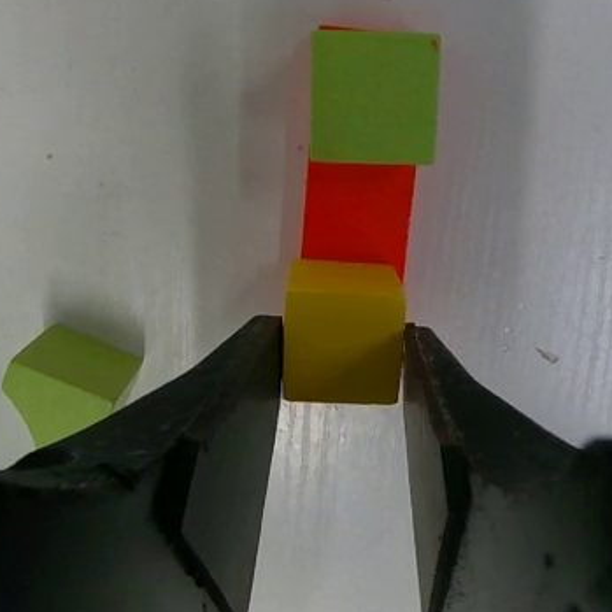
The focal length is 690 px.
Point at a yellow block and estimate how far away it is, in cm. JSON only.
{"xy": [344, 309], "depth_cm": 14.1}
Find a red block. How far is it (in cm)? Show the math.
Position in the image: (356, 204)
Opposite edges: (304, 213), (409, 222)
Apparent span = sqrt((409 - 304)**2 + (222 - 213)**2) = 105 px
Real span ~ 2.4 cm
Distance from the camera = focal length * real span / apparent span = 690 * 2.4 / 105 = 15.8 cm
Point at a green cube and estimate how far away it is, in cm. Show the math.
Position in the image: (376, 79)
Opposite edges: (373, 162), (377, 32)
Apparent span = sqrt((377 - 373)**2 + (162 - 32)**2) = 130 px
Real span ~ 2.4 cm
Distance from the camera = focal length * real span / apparent span = 690 * 2.4 / 130 = 12.7 cm
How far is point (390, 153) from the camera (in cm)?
13.2
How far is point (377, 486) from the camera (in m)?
0.192
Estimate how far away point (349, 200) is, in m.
0.159
